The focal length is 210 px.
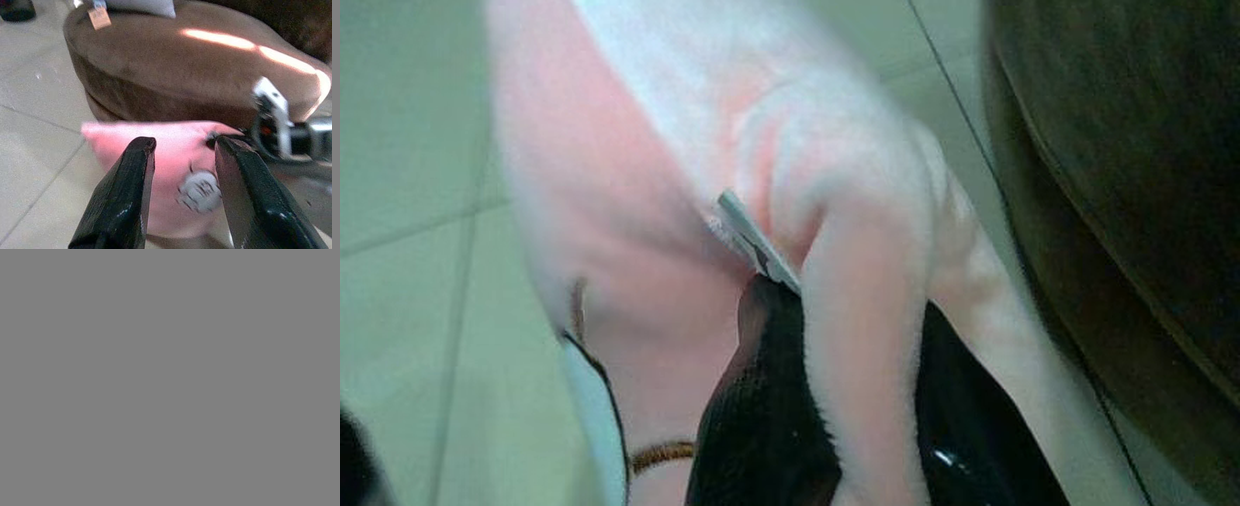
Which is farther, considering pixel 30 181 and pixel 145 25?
pixel 30 181

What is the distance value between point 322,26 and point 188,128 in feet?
1.56

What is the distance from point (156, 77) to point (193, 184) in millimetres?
231

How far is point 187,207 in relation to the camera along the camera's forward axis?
0.38m

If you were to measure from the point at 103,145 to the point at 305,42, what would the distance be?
59.7cm

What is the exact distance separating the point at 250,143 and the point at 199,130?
94mm

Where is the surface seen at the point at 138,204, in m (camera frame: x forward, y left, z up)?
(0.061, 0.009, -0.023)

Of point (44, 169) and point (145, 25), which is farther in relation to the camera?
point (44, 169)

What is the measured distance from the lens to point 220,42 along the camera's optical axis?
493 millimetres

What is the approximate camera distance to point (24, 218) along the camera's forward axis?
0.57m

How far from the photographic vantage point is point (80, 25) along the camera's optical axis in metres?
0.53

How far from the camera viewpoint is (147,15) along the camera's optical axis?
1.738 feet

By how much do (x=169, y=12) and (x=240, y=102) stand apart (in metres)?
0.29

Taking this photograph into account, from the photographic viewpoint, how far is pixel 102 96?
0.59 metres

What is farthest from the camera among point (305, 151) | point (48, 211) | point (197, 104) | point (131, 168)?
point (48, 211)

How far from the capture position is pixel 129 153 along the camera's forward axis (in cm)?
7.7

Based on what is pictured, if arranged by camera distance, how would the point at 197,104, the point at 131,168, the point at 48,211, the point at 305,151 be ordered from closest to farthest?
the point at 131,168, the point at 305,151, the point at 197,104, the point at 48,211

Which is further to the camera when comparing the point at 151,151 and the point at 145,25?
the point at 145,25

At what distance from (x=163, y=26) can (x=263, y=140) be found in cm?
36.2

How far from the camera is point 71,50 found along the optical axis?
0.57 metres

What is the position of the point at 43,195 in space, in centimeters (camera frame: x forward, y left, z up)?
(61.3, 36.2, -20.7)

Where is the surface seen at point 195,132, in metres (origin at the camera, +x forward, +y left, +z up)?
(0.356, -0.045, -0.013)

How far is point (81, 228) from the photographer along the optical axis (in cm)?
5.9
